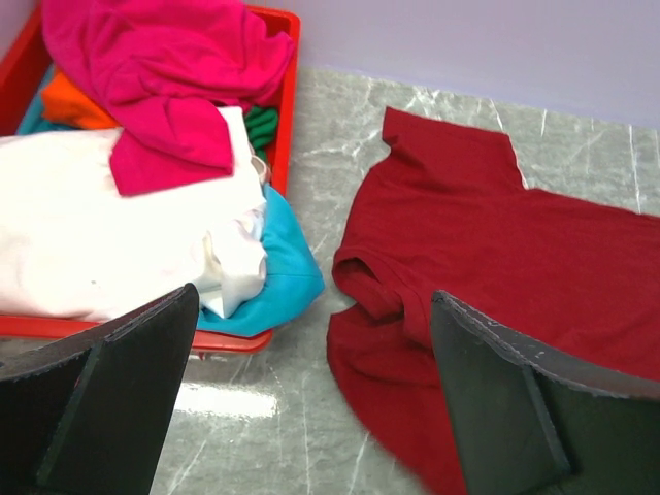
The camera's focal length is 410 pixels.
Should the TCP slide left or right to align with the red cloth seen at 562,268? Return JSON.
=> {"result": "right"}
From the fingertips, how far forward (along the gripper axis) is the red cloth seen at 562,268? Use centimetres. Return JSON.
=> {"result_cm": 21.0}
